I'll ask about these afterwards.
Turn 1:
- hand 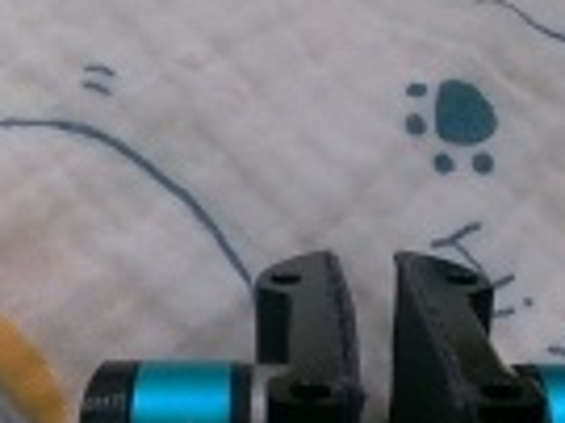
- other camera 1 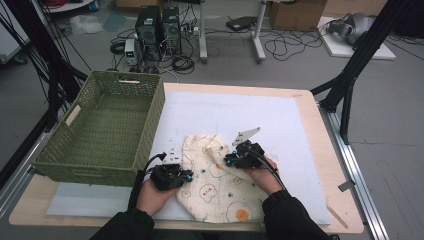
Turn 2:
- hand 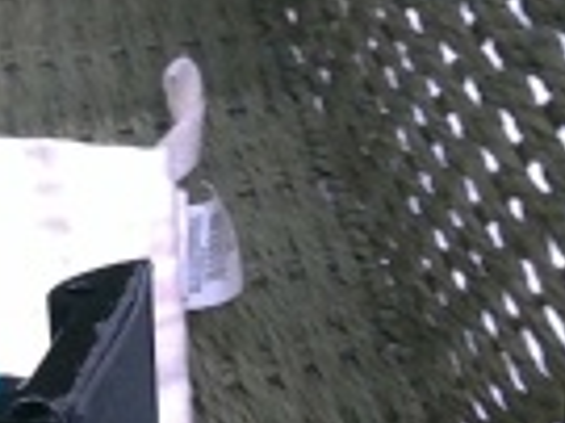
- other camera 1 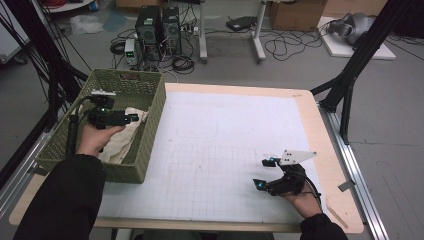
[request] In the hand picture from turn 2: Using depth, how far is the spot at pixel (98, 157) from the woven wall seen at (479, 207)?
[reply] 87 mm
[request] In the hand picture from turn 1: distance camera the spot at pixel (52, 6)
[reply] 140 mm
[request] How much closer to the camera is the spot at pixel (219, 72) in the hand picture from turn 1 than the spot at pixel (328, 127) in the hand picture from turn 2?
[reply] 118 mm
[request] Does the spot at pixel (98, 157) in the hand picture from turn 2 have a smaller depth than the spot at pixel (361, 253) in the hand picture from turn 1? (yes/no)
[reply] no
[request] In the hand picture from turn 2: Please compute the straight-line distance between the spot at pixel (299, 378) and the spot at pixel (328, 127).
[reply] 74 mm
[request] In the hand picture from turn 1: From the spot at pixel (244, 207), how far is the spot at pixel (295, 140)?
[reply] 14 mm
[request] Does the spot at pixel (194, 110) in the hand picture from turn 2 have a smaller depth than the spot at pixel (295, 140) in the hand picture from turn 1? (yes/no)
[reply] no
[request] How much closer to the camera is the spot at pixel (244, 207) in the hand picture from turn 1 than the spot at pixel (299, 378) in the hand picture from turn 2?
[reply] 95 mm
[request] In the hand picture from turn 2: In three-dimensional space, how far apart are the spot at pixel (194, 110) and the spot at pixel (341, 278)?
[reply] 58 mm
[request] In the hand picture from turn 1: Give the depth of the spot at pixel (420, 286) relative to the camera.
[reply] 91 mm
